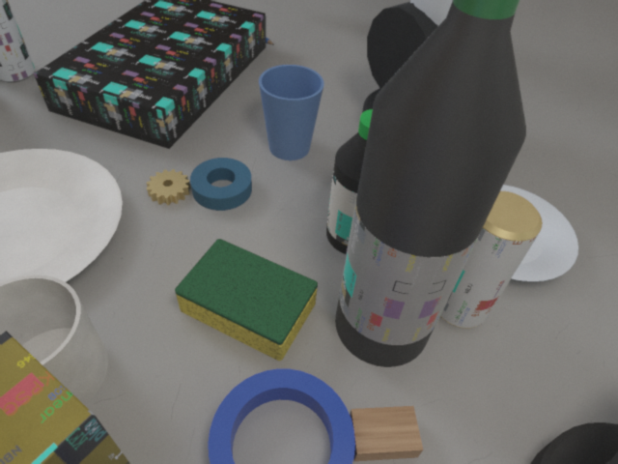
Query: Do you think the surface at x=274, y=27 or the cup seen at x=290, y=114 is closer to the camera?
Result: the cup seen at x=290, y=114
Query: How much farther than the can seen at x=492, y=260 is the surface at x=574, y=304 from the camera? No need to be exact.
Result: 10 centimeters
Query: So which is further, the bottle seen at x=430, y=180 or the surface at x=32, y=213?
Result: the surface at x=32, y=213
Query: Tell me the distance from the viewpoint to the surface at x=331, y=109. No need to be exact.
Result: 68 centimeters
